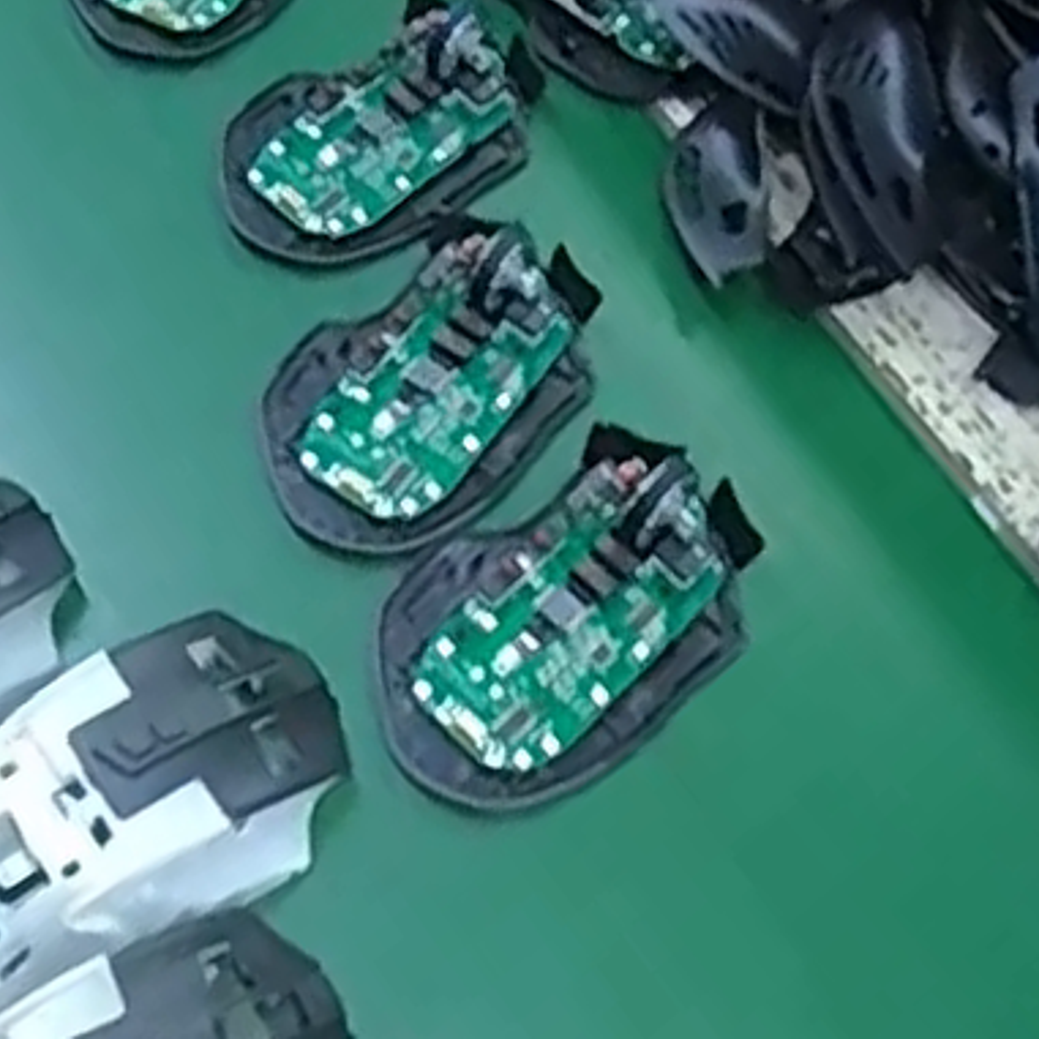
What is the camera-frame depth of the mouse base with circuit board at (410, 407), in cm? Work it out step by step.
Opposite edges: (284, 515), (582, 271)
Physical size across the view ≈ 11.1 cm
Size in pixels = √((582 − 284)² + (515 − 271)²) = 385 px
Focal length ≈ 1600 px
Depth = focal length × physical size / size in pixels = 1600 × 11.1 / 385 = 46.1 cm
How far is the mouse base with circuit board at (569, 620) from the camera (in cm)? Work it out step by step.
Opposite edges: (392, 759), (735, 493)
Physical size across the view ≈ 11.4 cm
Size in pixels = √((735 − 392)² + (759 − 493)²) = 434 px
Depth = focal length × physical size / size in pixels = 1600 × 11.4 / 434 = 42.0 cm
